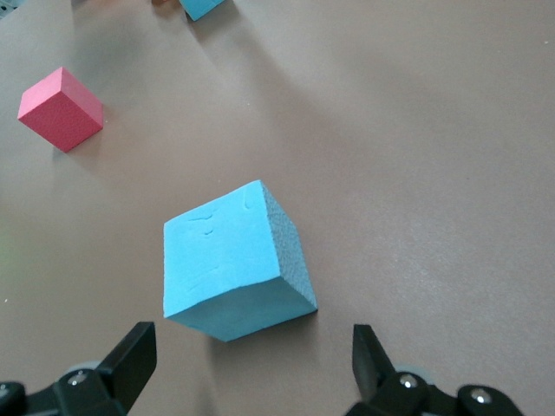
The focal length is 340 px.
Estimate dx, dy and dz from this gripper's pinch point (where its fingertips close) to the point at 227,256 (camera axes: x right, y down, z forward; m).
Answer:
(-0.015, -0.036, 0.004)

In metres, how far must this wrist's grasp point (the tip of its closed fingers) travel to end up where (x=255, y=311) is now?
0.017

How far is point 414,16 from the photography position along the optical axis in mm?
298

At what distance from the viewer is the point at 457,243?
0.611 feet

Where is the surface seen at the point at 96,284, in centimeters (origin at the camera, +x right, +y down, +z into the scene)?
(-15.2, 6.3, 27.6)

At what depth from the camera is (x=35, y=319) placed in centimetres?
28.3

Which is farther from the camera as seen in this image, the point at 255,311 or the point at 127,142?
the point at 127,142

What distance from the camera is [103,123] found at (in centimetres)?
41.4

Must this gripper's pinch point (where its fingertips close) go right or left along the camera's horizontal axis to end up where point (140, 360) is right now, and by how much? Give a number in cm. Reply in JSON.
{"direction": "left", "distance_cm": 4.5}

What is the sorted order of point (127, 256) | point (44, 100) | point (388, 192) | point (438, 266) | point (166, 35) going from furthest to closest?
1. point (166, 35)
2. point (44, 100)
3. point (127, 256)
4. point (388, 192)
5. point (438, 266)

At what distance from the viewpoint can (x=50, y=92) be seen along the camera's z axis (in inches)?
14.54

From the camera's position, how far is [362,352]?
131 mm

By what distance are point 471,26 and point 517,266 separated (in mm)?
202

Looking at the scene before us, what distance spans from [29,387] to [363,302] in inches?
10.03

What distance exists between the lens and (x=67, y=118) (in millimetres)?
384

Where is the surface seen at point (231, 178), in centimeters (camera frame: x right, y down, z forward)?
(-4.1, -2.6, 28.1)

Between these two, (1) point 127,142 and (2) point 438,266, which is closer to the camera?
(2) point 438,266

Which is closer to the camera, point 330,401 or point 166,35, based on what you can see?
point 330,401

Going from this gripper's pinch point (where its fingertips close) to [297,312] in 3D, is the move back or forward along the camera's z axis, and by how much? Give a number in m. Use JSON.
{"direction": "forward", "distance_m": 0.029}

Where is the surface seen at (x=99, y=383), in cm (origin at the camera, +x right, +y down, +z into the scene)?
(-5.7, 5.5, 10.5)

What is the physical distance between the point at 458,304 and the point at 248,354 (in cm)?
12.0

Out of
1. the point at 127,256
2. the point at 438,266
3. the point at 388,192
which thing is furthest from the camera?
the point at 127,256

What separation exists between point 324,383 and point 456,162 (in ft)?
0.506

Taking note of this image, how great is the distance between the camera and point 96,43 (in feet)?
1.869

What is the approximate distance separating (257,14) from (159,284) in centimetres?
34.0

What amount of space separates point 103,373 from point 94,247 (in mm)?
218

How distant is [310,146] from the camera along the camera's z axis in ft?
0.869
